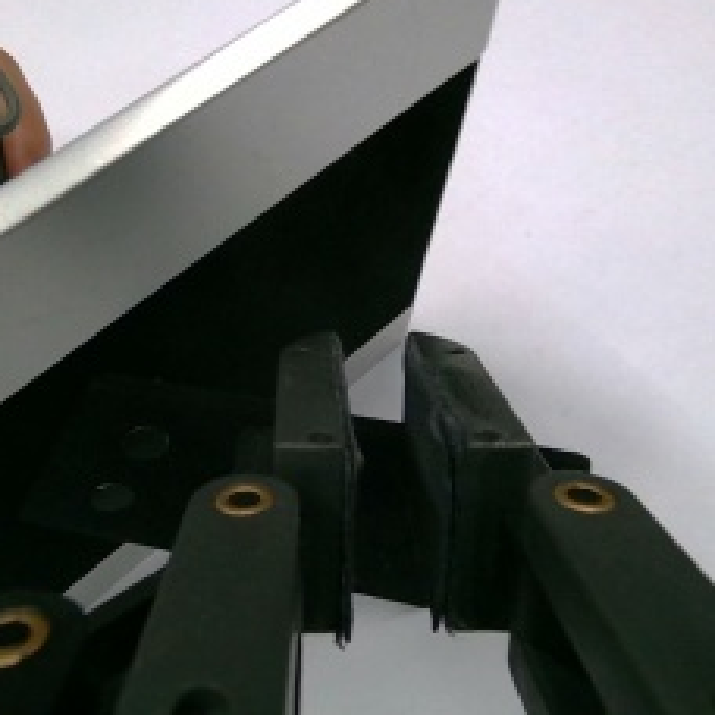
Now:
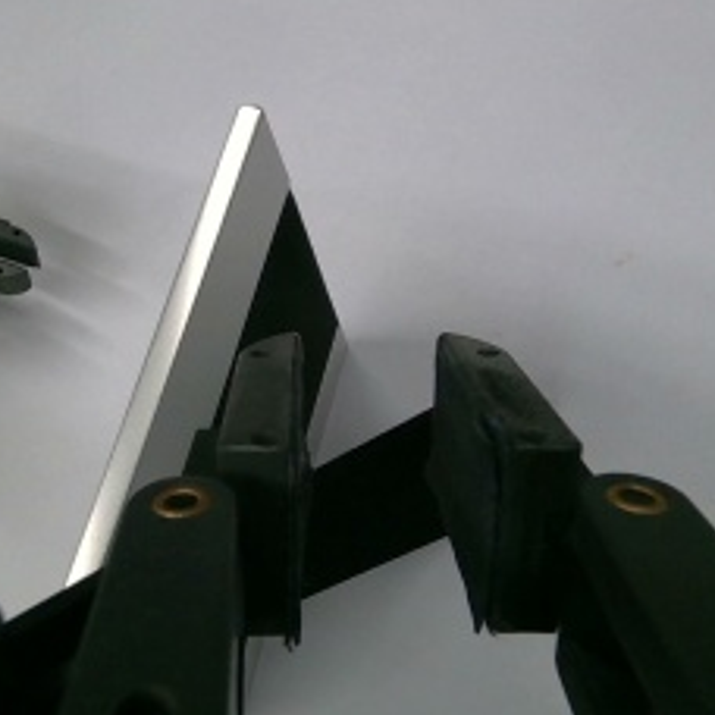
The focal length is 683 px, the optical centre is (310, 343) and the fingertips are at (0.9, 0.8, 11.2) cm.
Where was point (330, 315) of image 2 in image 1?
[399, 302]
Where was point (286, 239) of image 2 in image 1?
[424, 127]
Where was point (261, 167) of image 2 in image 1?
out of view
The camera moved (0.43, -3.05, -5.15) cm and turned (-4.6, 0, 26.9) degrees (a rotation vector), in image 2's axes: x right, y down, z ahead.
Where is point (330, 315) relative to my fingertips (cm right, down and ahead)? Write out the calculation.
Match in image 1: (399, 302)
Lens distortion: small
Without the rotation = (399, 302) rotated by (4.6, 0, -26.9) degrees = (359, 212)
Parallax in y = 212 - 315 = -103 px
Pixels from centre = 212 - 343 = -131 px
Depth = (focal length × move down - pixels from centre × move ahead) / parallax = (683 × (-3.05) - (-131) × (-5.15)) / (-103) = (-2083.15 - 674.65) / (-103) = -2757.8 / (-103) = 26.8 cm
Right of the camera = (x - centre x) × depth / focal length = (330 - 310) × 26.8 / 683 = 0.8 cm
Down from the camera = (y - centre y) × depth / focal length = (315 - 343) × 26.8 / 683 = -1.1 cm
Offset = (right, down, depth) - fingertips = (0.8, -1.1, 26.8) - (0.9, 0.8, 11.2) = (-0.1, -1.9, 15.6) cm
Would closing now pinch that exact spot? no
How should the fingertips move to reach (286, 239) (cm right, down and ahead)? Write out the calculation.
Match in image 1: (424, 127)
Lens distortion: small
Without the rotation = (424, 127) rotated by (4.6, 0, -26.9) degrees = (301, 37)
Parallax in y = 37 - 239 = -202 px
Pixels from centre = 37 - 343 = -306 px
Depth = (focal length × move down - pixels from centre × move ahead) / parallax = (683 × (-3.05) - (-306) × (-5.15)) / (-202) = (-2083.15 - 1575.9) / (-202) = -3659.05 / (-202) = 18.1 cm
Right of the camera = (x - centre x) × depth / focal length = (286 - 310) × 18.1 / 683 = -0.6 cm
Down from the camera = (y - centre y) × depth / focal length = (239 - 343) × 18.1 / 683 = -2.8 cm
Offset = (right, down, depth) - fingertips = (-0.6, -2.8, 18.1) - (0.9, 0.8, 11.2) = (-1.5, -3.6, 6.9) cm
Would closing now pinch that exact spot? no
